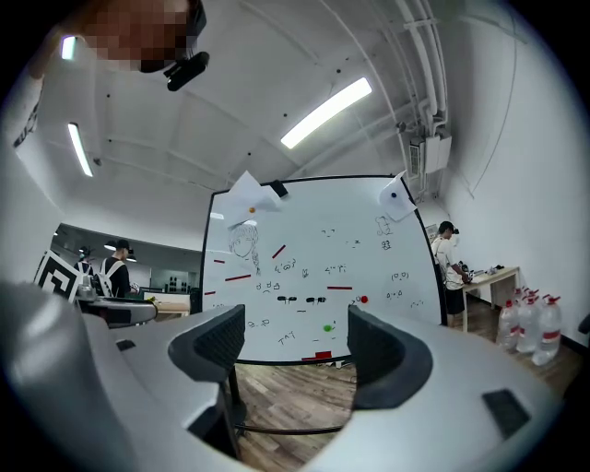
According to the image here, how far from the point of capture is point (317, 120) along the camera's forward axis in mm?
1302

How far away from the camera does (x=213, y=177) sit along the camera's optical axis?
2680 mm

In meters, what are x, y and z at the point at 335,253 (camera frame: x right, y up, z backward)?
(0.179, -0.069, -0.598)

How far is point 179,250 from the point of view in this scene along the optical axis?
10.729 feet

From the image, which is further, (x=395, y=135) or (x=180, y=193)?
(x=180, y=193)

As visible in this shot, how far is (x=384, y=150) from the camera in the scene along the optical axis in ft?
7.279

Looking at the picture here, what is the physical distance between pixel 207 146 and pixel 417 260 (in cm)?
322.7

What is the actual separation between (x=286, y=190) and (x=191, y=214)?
3.504m

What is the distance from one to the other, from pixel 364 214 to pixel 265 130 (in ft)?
7.821

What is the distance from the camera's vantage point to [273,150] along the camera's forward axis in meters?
2.420

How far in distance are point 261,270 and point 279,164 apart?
2.732 meters

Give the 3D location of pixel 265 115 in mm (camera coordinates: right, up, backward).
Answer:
(-462, 1973, -1804)

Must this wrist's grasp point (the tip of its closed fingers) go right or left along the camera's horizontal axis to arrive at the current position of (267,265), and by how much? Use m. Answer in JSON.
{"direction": "left", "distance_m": 0.111}

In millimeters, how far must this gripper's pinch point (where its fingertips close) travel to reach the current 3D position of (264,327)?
526

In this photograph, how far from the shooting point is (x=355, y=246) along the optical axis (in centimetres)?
60.1

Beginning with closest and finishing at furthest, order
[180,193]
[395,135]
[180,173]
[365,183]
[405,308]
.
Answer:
[405,308]
[365,183]
[395,135]
[180,173]
[180,193]

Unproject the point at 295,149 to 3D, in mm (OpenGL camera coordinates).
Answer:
(18, 1683, -2409)

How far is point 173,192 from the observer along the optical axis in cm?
246.4

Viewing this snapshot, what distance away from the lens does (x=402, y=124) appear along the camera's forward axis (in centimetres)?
128.8

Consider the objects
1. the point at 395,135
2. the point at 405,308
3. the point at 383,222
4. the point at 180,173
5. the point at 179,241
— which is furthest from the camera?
the point at 179,241

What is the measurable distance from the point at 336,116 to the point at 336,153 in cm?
70.7

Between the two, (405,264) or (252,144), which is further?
(252,144)

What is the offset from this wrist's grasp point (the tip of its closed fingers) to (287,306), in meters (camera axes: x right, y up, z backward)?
(-0.023, -0.229, -0.428)

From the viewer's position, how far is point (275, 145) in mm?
2318

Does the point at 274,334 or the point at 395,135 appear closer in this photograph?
the point at 274,334

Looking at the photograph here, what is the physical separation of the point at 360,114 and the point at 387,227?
221.6 centimetres

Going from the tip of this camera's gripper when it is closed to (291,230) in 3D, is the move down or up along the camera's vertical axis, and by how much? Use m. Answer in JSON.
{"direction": "up", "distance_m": 0.084}
